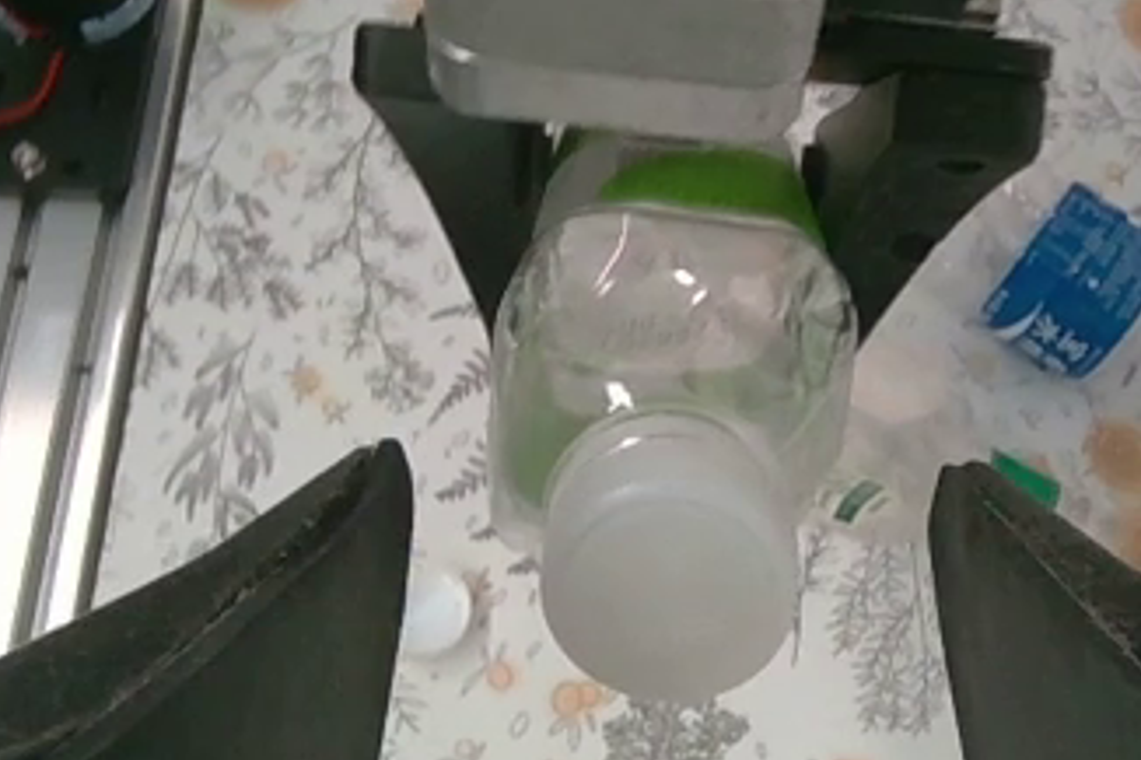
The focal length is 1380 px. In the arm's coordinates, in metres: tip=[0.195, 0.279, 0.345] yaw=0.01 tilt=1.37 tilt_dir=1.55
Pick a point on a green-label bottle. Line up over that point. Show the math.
Green-label bottle: at (673, 299)
Where the gripper would land: (644, 562)
Offset right in the image ~ 0.004 m
Offset up in the image ~ 0.046 m
Image right, in the arm's axes = (cos(yaw), sin(yaw)) = (cos(0.01), sin(0.01)) = (1.000, 0.010)
Image up, in the arm's axes = (-sin(yaw), cos(yaw)) = (-0.010, 1.000)
Move = offset right * image right + offset up * image up = 0.004 * (1.000, 0.010) + 0.046 * (-0.010, 1.000) = (0.004, 0.046) m
New position = tip + move = (0.195, 0.279) + (0.004, 0.046) = (0.199, 0.325) m
Length of the move = sqrt(0.004**2 + 0.046**2) = 0.046 m
Lined up before moving (within 0.02 m)? 0.046 >= 0.02, so no
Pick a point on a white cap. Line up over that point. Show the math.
White cap: at (673, 572)
Where the gripper would land: (644, 562)
Offset right in the image ~ 0.003 m
Offset up in the image ~ 0.000 m
Image right, in the arm's axes = (cos(yaw), sin(yaw)) = (cos(0.01), sin(0.01)) = (1.000, 0.010)
Image up, in the arm's axes = (-sin(yaw), cos(yaw)) = (-0.010, 1.000)
Move = offset right * image right + offset up * image up = 0.003 * (1.000, 0.010) + 0.000 * (-0.010, 1.000) = (0.003, 0.000) m
New position = tip + move = (0.195, 0.279) + (0.003, 0.000) = (0.198, 0.279) m
Length of the move = sqrt(0.003**2 + 0.000**2) = 0.003 m
Lined up before moving (within 0.02 m)? 0.003 < 0.02, so yes
